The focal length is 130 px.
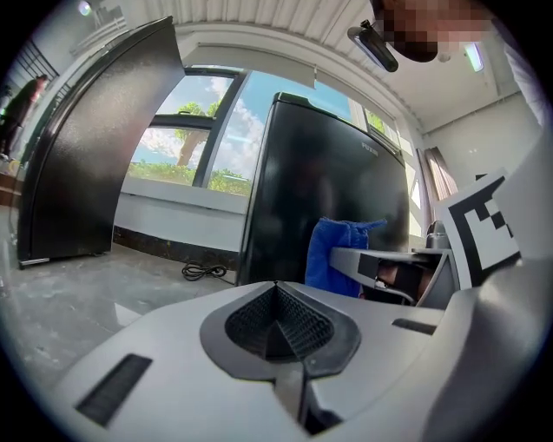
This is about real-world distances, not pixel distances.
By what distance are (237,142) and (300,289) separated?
1.27 m

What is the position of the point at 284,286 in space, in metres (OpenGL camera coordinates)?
(0.006, -0.053, -0.101)

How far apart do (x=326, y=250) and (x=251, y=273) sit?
0.10 metres

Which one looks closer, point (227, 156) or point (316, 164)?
point (316, 164)

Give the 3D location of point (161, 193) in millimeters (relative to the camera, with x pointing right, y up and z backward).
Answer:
(-612, 145, -553)

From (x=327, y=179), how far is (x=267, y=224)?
12.0 centimetres

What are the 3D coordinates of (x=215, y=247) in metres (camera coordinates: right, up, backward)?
(-0.311, -0.139, -0.631)

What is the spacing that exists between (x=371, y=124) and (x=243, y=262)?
97.84 inches

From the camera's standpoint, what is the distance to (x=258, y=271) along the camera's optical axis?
0.17m

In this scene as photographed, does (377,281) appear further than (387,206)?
No

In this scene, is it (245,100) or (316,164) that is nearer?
(316,164)

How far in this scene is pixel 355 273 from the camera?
0.12 meters

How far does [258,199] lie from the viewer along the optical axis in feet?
0.56

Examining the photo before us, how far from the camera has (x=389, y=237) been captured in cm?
24.0

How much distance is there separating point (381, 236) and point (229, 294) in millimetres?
291

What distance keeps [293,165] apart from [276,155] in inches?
1.17

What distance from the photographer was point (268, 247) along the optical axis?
0.17 metres

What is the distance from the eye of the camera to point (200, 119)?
88.7 cm

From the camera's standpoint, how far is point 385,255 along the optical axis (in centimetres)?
9.2

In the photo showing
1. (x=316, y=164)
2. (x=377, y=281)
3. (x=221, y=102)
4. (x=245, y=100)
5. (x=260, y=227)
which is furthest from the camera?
(x=245, y=100)

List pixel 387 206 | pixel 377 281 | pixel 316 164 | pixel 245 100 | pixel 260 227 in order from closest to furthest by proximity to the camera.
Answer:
pixel 377 281
pixel 260 227
pixel 316 164
pixel 387 206
pixel 245 100

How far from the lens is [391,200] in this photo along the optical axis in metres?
0.24

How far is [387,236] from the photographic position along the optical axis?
0.779ft
